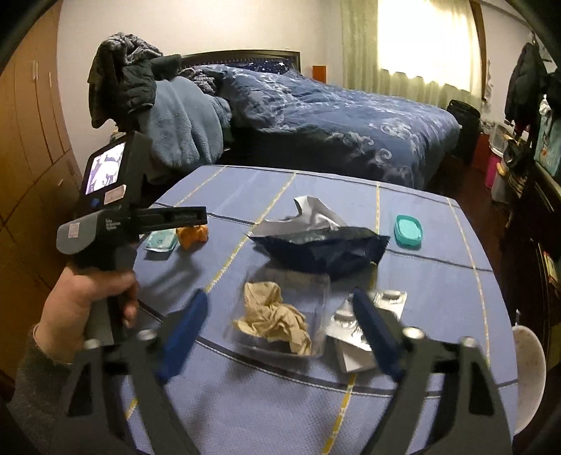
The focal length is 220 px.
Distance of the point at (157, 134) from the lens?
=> 50.4 cm from the camera.
